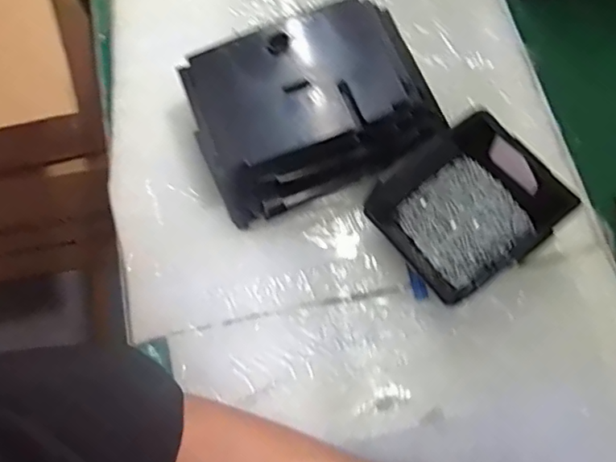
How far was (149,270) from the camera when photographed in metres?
0.52

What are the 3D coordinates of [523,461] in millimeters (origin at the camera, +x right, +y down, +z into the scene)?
(173, 185, 459)

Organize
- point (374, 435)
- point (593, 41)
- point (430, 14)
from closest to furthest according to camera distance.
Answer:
point (374, 435)
point (430, 14)
point (593, 41)

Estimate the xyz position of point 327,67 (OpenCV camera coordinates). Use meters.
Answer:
(0.017, -0.142, 0.497)

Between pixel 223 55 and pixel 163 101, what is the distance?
0.343 feet

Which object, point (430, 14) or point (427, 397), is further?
point (430, 14)

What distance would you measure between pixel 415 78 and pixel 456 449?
1.046 feet

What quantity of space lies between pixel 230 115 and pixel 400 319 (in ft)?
0.75

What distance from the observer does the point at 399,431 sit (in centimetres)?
46.5

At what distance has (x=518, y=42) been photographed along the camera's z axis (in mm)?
581

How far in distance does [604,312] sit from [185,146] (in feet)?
1.33

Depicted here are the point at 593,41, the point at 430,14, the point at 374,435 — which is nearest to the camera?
the point at 374,435

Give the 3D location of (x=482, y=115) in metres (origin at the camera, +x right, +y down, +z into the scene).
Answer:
(0.150, -0.099, 0.493)

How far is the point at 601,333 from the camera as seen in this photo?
1.560 ft

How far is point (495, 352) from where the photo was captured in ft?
1.57

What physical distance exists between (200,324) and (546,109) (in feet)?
1.26

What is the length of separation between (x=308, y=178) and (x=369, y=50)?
125 mm

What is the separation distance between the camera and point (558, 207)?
1.517ft

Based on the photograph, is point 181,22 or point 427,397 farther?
point 181,22

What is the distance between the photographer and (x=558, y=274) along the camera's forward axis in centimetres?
48.9

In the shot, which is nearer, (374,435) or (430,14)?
(374,435)

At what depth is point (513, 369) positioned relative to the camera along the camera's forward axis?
47.6cm

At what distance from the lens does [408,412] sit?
46.9 cm
